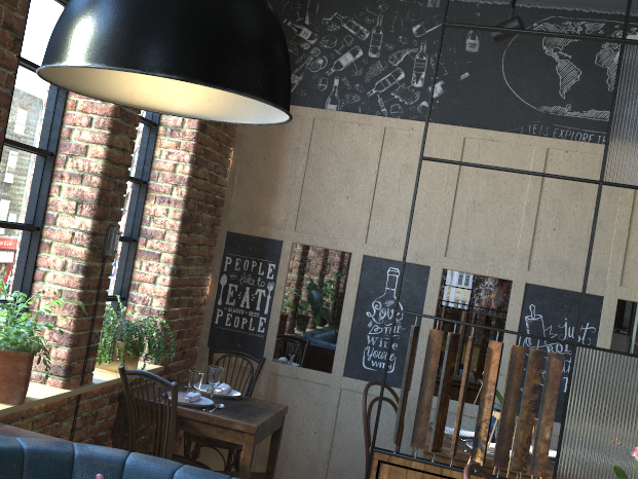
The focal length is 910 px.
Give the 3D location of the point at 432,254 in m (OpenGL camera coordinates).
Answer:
(0.68, -0.09, -5.70)

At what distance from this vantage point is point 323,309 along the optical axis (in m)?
5.80

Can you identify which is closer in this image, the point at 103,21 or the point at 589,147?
the point at 103,21

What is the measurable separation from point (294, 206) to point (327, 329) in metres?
0.81

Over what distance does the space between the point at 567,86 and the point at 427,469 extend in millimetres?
2745

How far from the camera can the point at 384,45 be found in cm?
582

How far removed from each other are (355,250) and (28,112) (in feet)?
8.42

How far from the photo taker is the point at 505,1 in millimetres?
5679

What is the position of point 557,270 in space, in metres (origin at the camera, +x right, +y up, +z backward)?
(1.39, -0.18, -5.58)

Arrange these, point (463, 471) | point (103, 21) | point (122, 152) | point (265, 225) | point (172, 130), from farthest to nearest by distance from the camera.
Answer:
1. point (265, 225)
2. point (172, 130)
3. point (122, 152)
4. point (463, 471)
5. point (103, 21)

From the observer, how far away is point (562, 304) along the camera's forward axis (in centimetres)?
557

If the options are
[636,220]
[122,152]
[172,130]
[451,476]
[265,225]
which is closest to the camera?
[451,476]

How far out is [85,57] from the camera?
1.59m

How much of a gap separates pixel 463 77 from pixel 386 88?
473 mm

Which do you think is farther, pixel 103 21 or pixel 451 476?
pixel 451 476

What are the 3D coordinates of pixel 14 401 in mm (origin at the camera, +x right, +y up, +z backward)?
(-1179, -634, -3446)

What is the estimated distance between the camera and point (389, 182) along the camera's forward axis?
5.76 meters

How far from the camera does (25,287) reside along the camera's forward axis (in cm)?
397

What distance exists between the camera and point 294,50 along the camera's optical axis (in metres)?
5.92

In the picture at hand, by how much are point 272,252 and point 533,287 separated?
1592 mm

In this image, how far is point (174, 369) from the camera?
18.0ft

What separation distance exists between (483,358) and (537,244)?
752 millimetres

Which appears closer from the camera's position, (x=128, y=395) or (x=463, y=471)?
(x=463, y=471)
